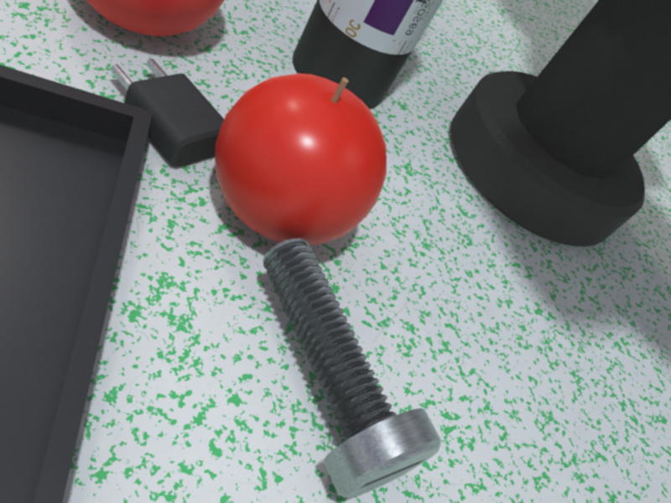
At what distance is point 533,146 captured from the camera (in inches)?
13.78

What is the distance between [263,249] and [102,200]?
67mm

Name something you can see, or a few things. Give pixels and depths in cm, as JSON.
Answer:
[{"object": "bolt", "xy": [346, 380], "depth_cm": 21.1}]

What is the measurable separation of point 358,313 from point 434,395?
46 millimetres

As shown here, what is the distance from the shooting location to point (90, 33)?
0.997ft

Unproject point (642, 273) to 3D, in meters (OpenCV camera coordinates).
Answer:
(0.189, 0.014, 0.385)

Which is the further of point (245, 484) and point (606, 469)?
point (606, 469)

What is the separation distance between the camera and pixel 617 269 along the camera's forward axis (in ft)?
1.231

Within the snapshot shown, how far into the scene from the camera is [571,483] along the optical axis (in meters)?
0.259

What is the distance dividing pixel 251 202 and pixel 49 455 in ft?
0.363

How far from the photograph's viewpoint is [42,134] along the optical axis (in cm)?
25.0

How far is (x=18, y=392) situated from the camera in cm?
18.6

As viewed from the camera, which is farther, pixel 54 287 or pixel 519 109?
pixel 519 109

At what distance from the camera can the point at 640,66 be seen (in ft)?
1.005

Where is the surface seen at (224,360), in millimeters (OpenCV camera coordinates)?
(-40, 39, 226)

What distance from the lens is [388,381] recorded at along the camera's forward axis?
25.1cm

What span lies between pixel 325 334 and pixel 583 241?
20.6cm

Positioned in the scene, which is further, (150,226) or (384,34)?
(384,34)
